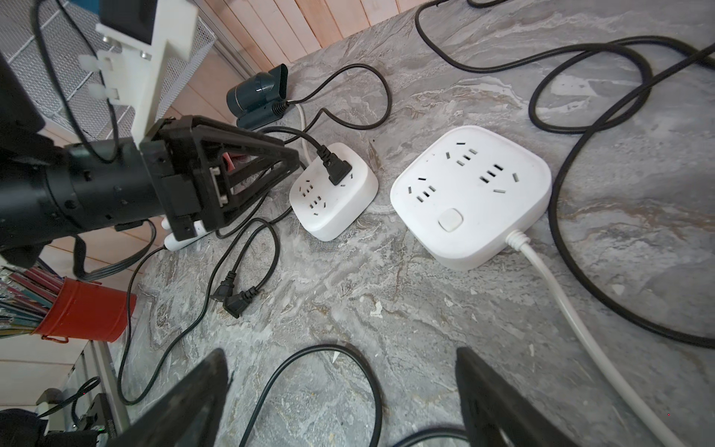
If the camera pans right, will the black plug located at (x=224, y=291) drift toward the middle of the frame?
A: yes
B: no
B
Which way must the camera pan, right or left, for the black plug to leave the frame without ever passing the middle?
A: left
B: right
B
